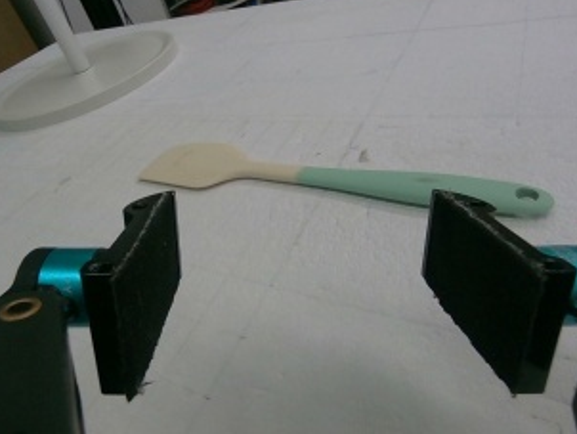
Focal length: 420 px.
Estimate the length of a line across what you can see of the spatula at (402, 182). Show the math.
Physical size ≈ 21.0 cm
Edges: (153, 161), (550, 195)
Size in pixels = sqrt((550 - 153)^2 + (195 - 161)^2) = 398 px
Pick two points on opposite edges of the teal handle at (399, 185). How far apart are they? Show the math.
Physical size ≈ 10.5 cm
Edges: (299, 175), (553, 202)
Size in pixels = sqrt((553 - 299)^2 + (202 - 175)^2) = 255 px
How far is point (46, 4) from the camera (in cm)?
40.5
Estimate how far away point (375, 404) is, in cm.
12.0
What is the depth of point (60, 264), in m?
0.078
